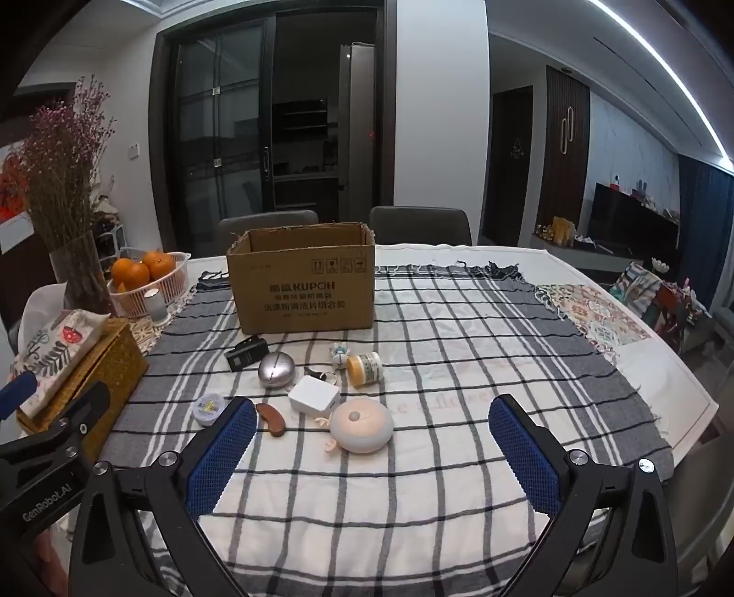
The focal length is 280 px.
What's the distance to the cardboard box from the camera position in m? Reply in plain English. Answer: Looking through the camera, the cardboard box is about 0.42 m away.
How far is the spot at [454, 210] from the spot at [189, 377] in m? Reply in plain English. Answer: The segment joining the spot at [454, 210] and the spot at [189, 377] has a length of 0.96 m.
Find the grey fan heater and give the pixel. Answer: This image doesn't seem to have a grey fan heater in it.
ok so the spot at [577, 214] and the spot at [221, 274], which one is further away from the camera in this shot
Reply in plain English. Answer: Between the spot at [221, 274] and the spot at [577, 214], the one that lies farther from the camera is the spot at [577, 214].
